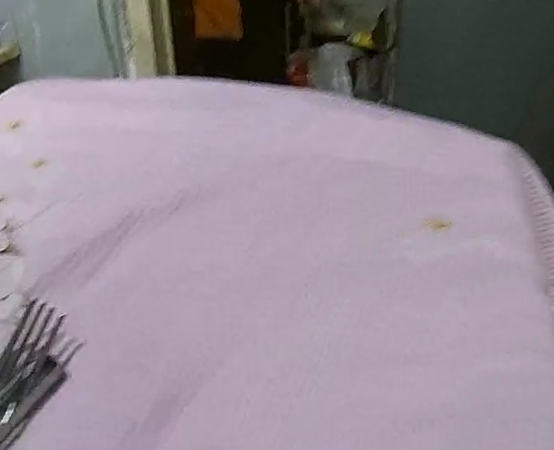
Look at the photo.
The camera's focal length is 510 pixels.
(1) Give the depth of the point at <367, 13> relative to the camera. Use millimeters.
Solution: 1764 mm
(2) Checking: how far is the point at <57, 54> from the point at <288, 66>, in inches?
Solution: 35.3 in
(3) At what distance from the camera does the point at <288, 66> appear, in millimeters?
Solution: 1526 mm
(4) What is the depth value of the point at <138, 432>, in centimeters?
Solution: 16.0 cm
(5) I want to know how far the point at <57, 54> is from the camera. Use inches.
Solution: 29.1 in
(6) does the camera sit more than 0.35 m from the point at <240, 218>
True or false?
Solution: false
